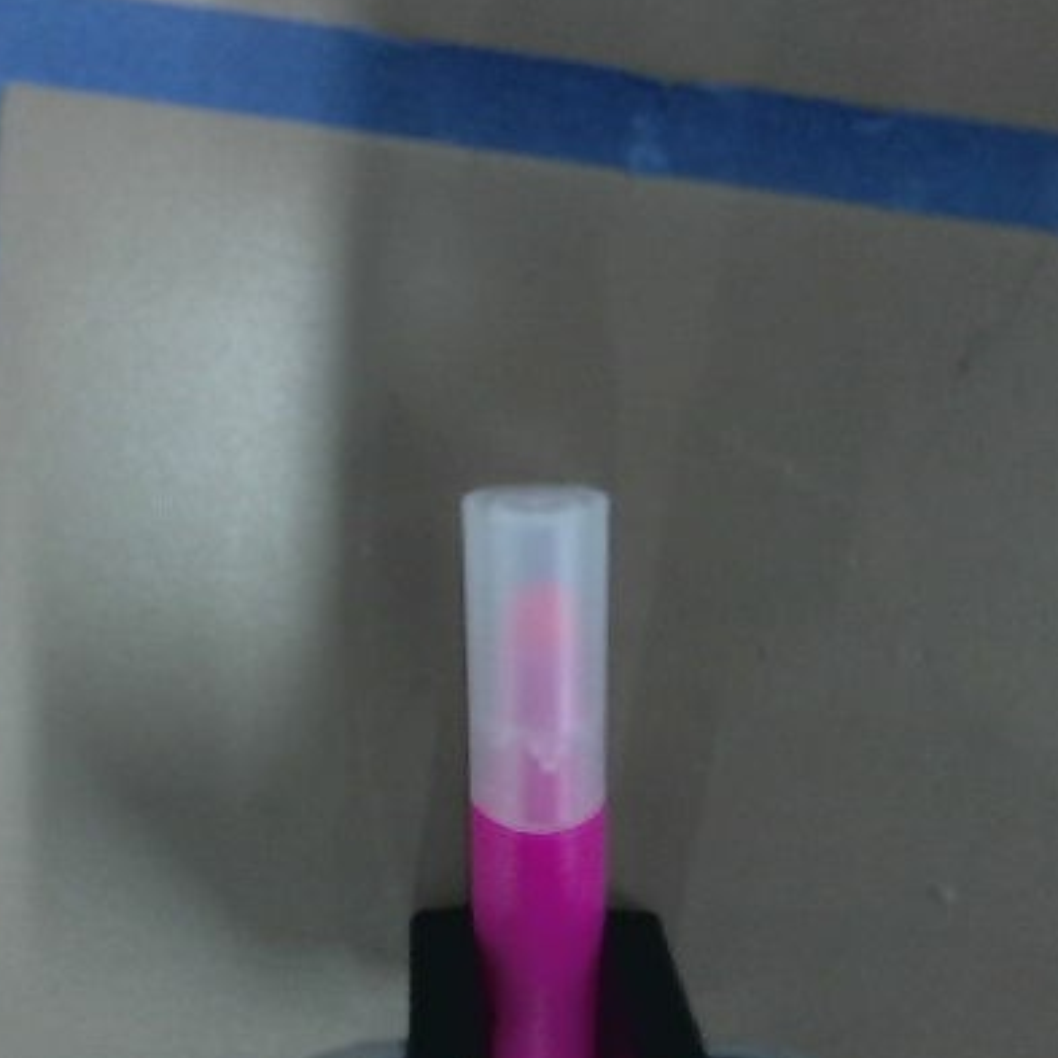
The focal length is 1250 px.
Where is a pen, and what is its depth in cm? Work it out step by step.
Pixel: (534, 537)
Opposite edges: (472, 835), (604, 835)
Size in the image = 604 - 472 = 132 px
True size ≈ 1.5 cm
Distance = focal length · true size / size in the image = 1250 · 1.5 / 132 = 14.2 cm
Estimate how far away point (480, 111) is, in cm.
13.2
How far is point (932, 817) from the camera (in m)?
0.153
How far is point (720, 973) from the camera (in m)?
0.158
